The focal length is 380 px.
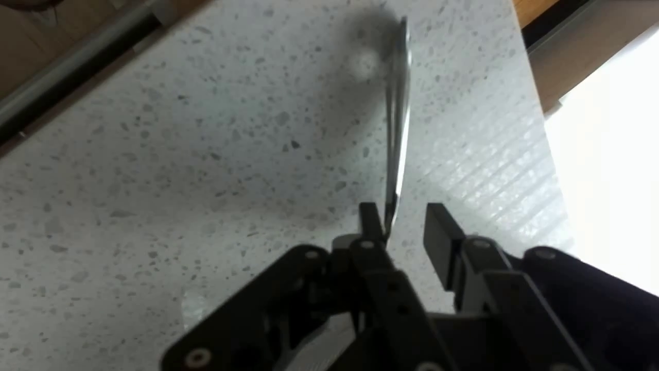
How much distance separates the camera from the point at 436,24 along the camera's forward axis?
15.3 cm

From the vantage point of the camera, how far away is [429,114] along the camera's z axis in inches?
6.69

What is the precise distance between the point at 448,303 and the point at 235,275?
0.455ft

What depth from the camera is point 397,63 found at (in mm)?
152

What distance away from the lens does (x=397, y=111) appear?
0.158 metres

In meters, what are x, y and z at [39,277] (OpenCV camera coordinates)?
(-0.107, 0.033, 0.138)

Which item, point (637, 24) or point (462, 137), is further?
point (637, 24)

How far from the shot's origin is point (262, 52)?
0.440ft

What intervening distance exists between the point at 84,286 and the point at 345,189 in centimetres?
11.1

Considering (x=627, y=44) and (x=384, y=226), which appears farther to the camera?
(x=627, y=44)

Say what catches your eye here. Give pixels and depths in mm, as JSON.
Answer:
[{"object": "slim silvery tea strainer", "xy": [399, 155], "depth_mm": 165}]

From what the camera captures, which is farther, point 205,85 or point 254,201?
point 254,201

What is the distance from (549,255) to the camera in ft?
0.390

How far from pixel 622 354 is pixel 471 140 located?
11.0 cm

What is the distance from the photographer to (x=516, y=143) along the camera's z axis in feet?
0.643

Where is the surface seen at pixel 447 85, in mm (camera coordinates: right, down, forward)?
(51, -45, 167)

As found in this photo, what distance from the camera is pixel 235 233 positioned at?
0.160 m

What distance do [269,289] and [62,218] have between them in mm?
85
